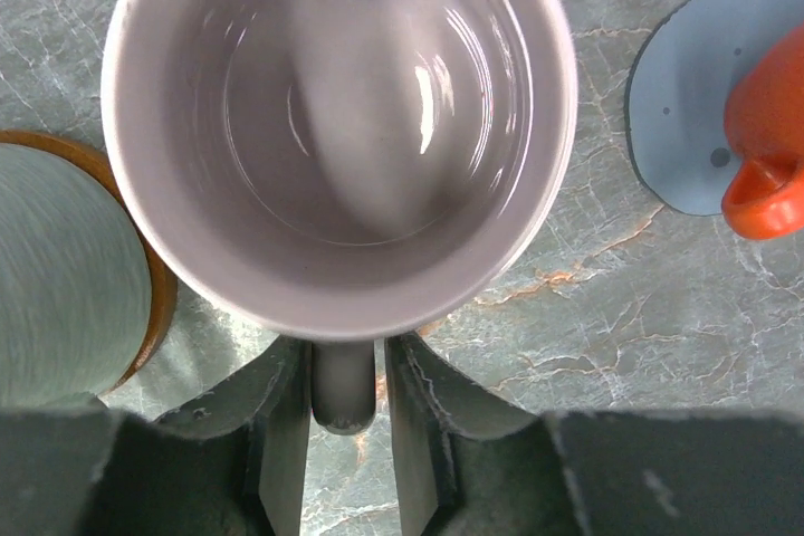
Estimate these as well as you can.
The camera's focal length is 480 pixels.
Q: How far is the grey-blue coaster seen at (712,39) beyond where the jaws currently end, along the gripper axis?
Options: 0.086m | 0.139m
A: 0.086m
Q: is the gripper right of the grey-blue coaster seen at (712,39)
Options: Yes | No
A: No
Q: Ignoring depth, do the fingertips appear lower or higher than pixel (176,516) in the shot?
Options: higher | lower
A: higher
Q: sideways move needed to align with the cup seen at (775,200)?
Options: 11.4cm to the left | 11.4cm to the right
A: 11.4cm to the right
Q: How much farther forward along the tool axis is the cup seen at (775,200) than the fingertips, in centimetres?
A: 1.4cm
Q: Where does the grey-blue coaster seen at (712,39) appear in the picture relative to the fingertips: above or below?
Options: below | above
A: above
